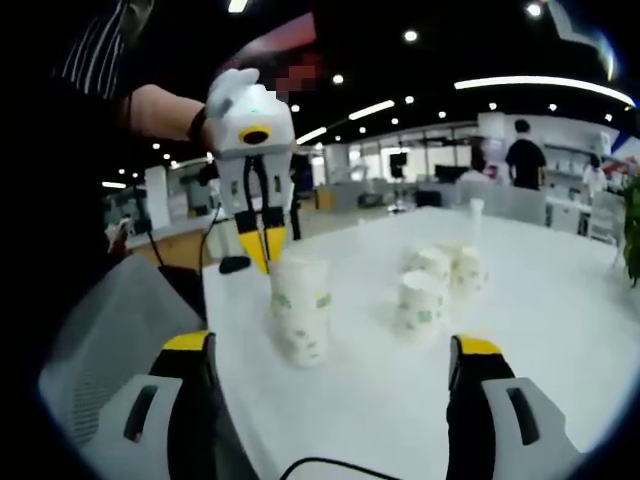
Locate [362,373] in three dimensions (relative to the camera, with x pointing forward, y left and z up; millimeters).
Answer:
(208, -36, -149)

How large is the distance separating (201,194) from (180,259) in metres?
4.132

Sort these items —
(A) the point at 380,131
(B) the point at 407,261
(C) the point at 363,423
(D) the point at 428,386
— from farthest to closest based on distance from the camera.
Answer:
1. (A) the point at 380,131
2. (B) the point at 407,261
3. (D) the point at 428,386
4. (C) the point at 363,423

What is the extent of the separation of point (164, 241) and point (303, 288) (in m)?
1.922

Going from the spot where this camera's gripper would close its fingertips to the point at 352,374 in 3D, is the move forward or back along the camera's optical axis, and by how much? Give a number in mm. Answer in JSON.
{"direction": "forward", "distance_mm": 81}

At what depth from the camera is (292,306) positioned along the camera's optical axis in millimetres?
201

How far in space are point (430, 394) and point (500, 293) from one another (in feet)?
0.845

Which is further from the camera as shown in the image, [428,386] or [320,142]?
[320,142]

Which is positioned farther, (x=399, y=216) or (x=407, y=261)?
(x=399, y=216)

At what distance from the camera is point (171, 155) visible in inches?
163.13

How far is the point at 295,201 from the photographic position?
2.817ft

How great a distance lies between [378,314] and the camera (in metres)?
0.314

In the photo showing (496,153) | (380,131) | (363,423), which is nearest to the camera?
(363,423)

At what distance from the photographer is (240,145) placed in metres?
0.164

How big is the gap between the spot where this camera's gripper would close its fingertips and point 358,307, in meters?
0.221

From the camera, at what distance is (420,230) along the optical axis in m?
0.739

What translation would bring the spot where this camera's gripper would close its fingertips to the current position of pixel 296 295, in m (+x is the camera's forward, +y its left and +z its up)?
(0.071, 0.045, 0.005)

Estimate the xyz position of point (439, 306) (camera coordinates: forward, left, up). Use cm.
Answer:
(22.6, -13.2, -7.7)

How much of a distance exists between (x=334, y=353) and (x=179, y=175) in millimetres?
6216

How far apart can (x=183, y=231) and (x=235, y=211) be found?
182.8 cm

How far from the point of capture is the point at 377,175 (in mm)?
5420

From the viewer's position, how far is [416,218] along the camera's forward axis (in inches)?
36.83

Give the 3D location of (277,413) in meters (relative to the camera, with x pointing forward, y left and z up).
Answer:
(0.159, 0.055, -0.173)

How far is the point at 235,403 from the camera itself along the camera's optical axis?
0.166 metres

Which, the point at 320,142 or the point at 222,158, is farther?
the point at 320,142

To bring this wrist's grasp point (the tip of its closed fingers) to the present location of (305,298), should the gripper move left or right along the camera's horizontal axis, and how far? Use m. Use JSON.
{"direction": "left", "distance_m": 0.036}

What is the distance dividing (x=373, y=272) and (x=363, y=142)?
18.380 ft
